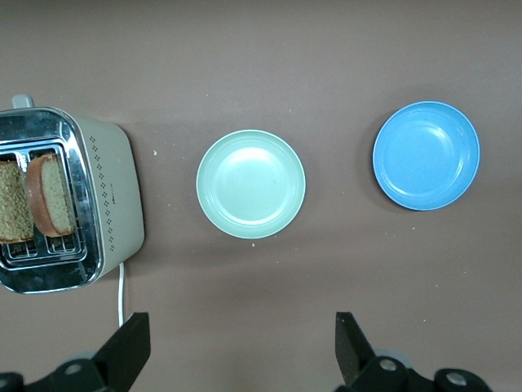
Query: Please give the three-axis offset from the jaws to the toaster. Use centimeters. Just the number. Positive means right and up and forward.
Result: [-21.7, +4.0, +30.8]
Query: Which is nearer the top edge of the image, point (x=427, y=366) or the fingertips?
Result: the fingertips
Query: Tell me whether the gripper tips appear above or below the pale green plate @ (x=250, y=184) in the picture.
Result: below
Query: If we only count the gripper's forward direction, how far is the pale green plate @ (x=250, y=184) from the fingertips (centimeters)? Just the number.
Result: 43.0
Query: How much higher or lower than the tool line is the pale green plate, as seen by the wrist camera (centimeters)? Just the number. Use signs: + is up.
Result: +5.3
